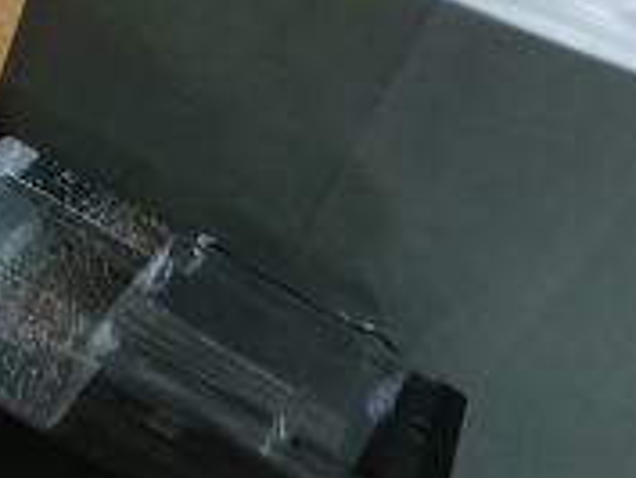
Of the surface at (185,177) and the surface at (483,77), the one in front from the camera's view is the surface at (483,77).
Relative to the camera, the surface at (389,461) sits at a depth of 511 millimetres.
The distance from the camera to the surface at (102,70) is 584 millimetres.
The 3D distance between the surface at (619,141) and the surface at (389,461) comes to 180 millimetres.
